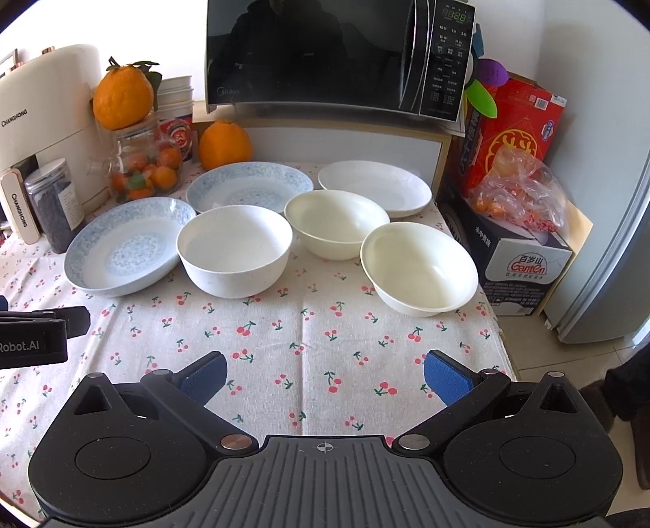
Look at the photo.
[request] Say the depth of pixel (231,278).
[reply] 230 mm.
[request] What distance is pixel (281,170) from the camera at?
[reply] 436 mm.
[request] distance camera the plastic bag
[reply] 548 mm.
